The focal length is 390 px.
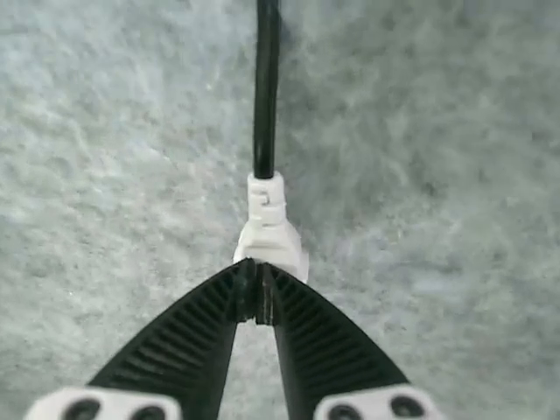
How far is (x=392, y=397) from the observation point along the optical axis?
0.249 feet

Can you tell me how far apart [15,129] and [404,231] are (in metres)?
0.12

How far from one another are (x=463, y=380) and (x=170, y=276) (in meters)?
0.14

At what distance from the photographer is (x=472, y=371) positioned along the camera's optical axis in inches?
6.75

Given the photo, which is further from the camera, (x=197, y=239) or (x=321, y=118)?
(x=197, y=239)

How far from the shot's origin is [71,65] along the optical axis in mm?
96

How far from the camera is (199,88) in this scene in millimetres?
99

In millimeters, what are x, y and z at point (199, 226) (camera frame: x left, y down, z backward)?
(28, 5, -125)

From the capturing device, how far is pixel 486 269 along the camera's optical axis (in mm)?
134

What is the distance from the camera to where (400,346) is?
16.1cm

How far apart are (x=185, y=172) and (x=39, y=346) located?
113 mm

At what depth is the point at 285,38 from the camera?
0.09 m

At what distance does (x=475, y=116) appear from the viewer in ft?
0.33

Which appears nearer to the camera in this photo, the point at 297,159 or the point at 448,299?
the point at 297,159

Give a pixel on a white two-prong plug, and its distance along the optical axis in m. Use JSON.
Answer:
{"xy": [269, 237], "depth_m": 0.118}

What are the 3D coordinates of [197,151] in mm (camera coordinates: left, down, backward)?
(25, -16, -109)

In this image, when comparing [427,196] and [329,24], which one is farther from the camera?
[427,196]
